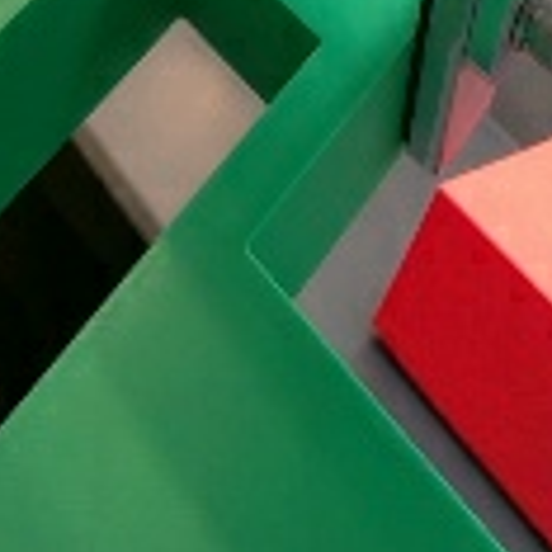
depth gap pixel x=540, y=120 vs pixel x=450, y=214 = 27 centimeters.
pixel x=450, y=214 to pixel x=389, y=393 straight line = 5 centimeters.
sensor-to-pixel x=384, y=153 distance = 13 centimeters.
